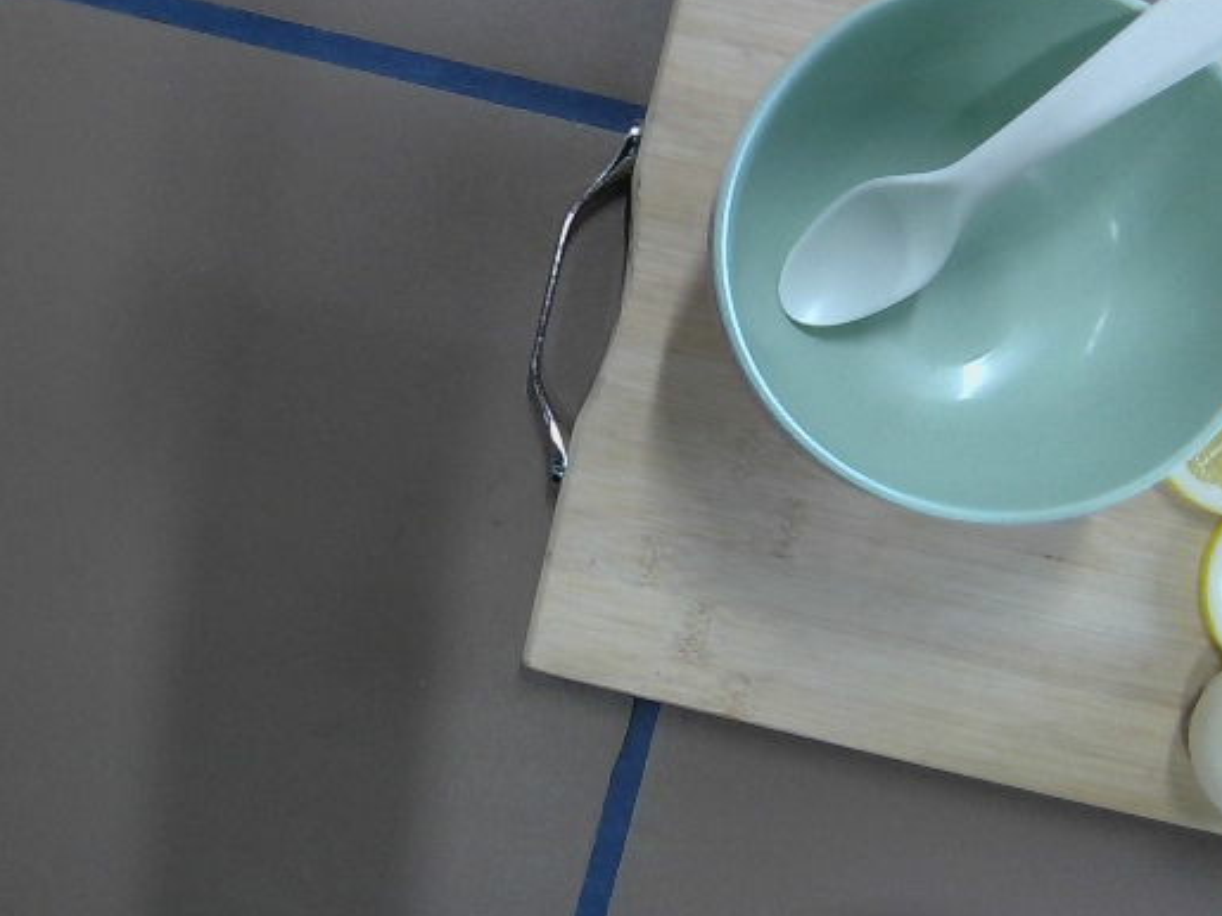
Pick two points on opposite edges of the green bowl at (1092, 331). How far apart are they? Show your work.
Physical size ≈ 13.7 cm
Opposite edges: (786, 72), (1220, 426)
Size in the image = sqrt((1220 - 786)^2 + (426 - 72)^2) = 560 px
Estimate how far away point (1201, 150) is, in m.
0.281
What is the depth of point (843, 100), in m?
0.297
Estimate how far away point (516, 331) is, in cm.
35.6
